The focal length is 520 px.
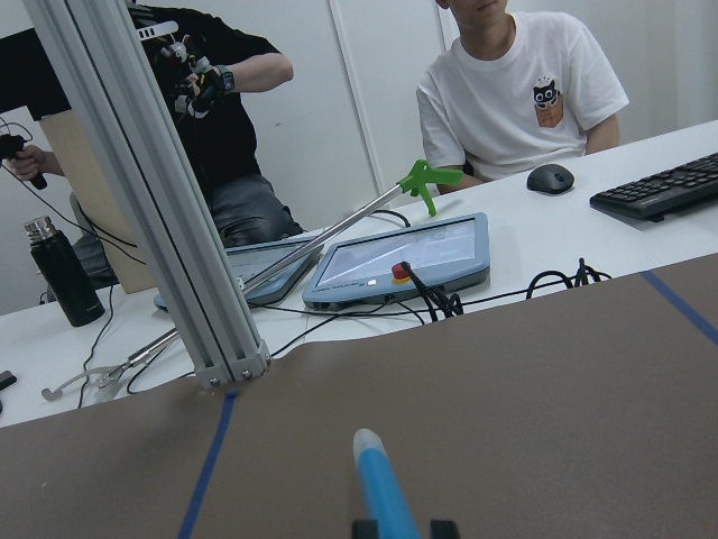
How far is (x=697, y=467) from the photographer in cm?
29.5

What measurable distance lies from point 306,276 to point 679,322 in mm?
661

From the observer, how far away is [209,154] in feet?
4.792

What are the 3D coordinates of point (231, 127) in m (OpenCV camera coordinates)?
(-0.369, -0.406, 1.498)

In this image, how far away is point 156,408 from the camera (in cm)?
51.0

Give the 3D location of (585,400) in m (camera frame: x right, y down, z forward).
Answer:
(0.159, 0.093, 0.364)

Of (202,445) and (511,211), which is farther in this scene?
(511,211)

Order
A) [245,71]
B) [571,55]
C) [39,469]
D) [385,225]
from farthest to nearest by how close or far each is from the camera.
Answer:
[245,71] > [571,55] > [385,225] > [39,469]

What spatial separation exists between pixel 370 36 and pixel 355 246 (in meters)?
1.519

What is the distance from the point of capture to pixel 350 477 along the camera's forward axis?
36.2 centimetres

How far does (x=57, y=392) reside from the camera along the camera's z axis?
2.685ft

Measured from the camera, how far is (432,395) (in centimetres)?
41.5

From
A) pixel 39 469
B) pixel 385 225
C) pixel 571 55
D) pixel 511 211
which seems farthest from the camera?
pixel 571 55

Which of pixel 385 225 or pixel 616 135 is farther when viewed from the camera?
pixel 616 135

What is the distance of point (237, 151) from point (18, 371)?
815 mm

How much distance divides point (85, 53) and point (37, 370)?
2.465 ft

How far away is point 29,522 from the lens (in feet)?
1.350

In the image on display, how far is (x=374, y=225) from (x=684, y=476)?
0.857 m

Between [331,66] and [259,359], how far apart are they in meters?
1.947

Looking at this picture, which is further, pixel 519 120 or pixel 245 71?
pixel 245 71

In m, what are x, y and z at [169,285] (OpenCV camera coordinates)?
(-0.169, 0.016, 0.462)

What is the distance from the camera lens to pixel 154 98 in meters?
0.412

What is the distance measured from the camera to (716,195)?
80.5 centimetres
